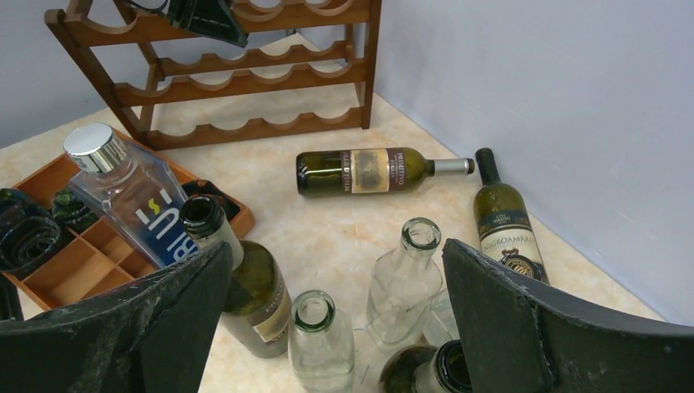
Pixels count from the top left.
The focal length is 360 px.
With 70 cm more along my pointing direction, would I still be short of the wine bottle at (365, 171)?
no
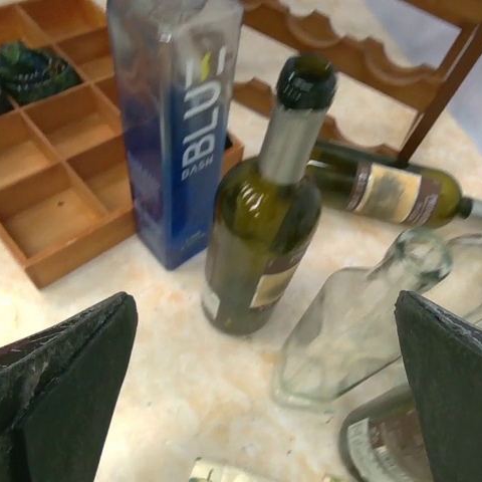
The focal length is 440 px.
With 60 cm more along my pointing direction, would I still be short of the dark wooden wine rack at (420, 85)?
no
